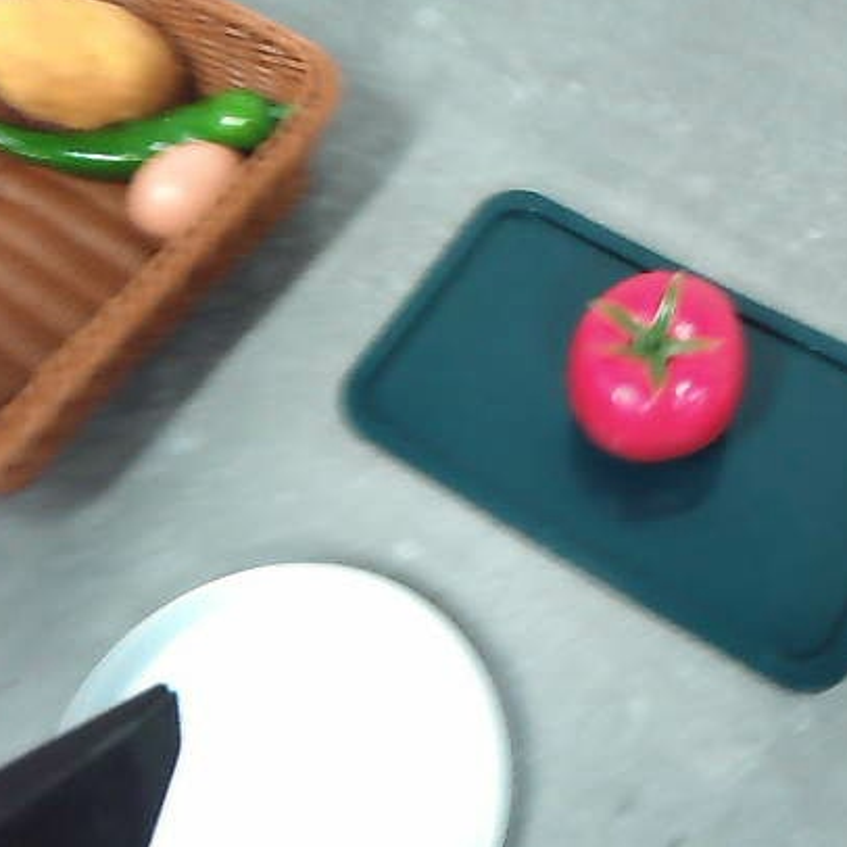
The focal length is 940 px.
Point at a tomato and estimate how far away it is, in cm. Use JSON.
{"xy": [660, 357], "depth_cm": 38.4}
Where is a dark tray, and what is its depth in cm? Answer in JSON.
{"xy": [770, 541], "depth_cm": 41.9}
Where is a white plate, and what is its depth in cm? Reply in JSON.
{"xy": [330, 833], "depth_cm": 38.6}
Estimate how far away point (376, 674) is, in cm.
40.8
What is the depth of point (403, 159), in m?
0.516
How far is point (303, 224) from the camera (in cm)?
50.5
